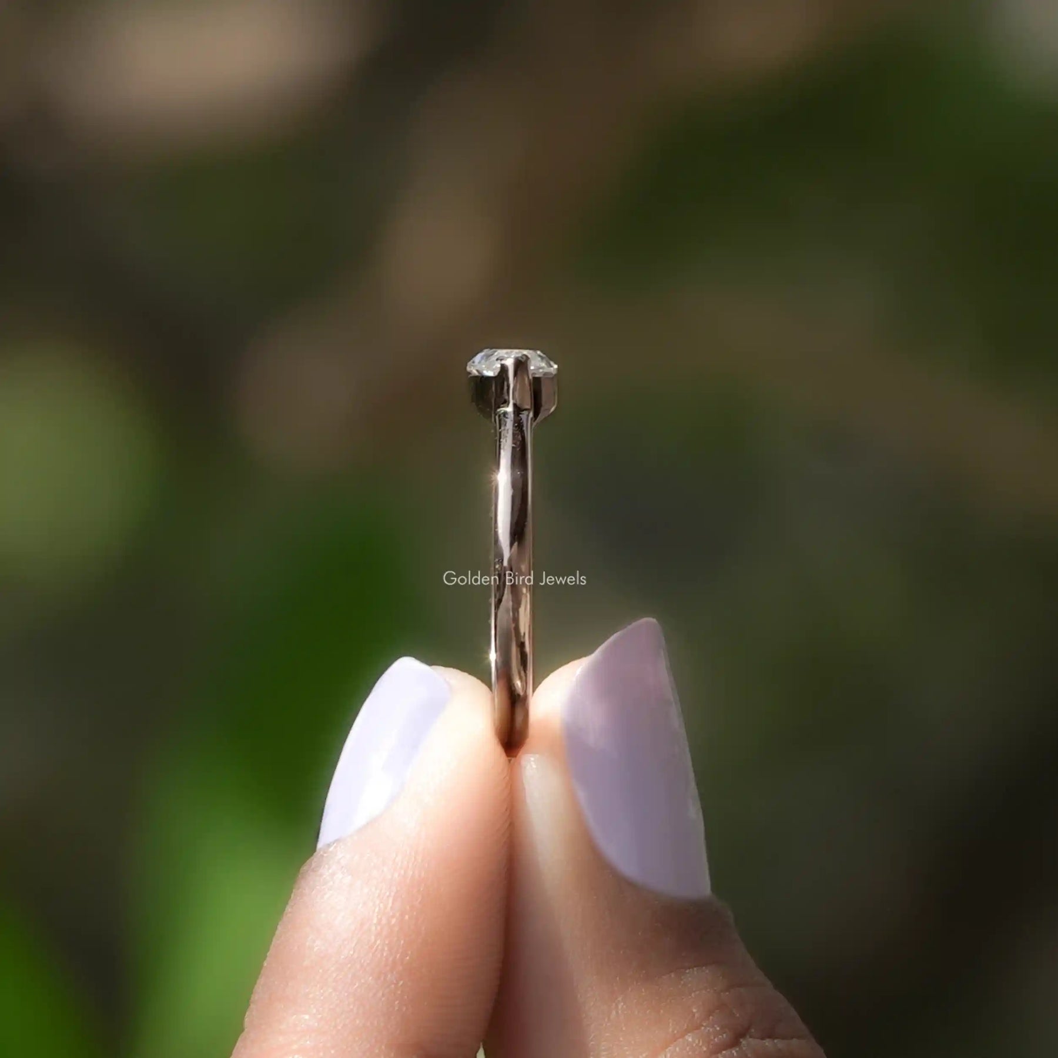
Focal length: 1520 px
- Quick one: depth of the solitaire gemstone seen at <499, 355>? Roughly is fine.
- 3in
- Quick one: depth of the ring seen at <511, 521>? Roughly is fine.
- 3in
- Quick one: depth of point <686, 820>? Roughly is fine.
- 3in
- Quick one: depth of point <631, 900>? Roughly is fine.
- 3in
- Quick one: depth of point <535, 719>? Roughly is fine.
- 3in
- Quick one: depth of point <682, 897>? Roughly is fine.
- 3in
